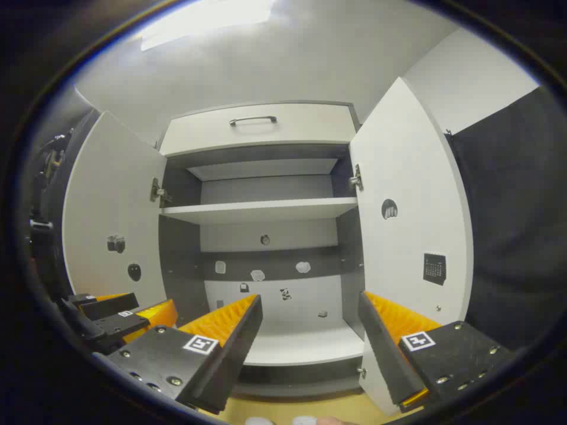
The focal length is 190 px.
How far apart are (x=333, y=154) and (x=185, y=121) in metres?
0.416

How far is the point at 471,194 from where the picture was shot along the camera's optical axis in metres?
0.407

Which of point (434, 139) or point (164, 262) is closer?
point (434, 139)

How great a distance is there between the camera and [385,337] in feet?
0.220

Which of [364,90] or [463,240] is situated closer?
[463,240]

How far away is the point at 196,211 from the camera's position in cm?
39.7

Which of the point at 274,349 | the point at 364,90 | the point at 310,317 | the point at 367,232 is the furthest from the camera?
the point at 364,90

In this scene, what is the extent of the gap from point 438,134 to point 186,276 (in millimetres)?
653

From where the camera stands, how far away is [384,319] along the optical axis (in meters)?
0.086

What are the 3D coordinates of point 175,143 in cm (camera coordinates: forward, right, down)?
(39.4, -27.9, -19.7)

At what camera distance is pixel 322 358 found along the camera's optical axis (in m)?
0.343

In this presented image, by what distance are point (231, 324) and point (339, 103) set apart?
546mm

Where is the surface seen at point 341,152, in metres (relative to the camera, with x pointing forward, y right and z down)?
(0.448, 0.144, -0.176)

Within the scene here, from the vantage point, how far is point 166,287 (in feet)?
1.219

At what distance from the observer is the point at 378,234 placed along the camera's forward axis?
304mm

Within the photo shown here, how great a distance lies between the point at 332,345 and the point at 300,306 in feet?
0.622

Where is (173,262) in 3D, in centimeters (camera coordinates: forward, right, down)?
(42.7, -29.8, 14.5)

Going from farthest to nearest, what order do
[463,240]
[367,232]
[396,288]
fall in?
[367,232] > [396,288] > [463,240]

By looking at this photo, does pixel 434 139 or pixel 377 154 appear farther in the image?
pixel 377 154

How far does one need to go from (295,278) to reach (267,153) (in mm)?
435

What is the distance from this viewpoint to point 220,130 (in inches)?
15.83

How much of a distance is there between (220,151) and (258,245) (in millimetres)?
339

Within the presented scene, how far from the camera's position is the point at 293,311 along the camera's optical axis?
1.821 feet
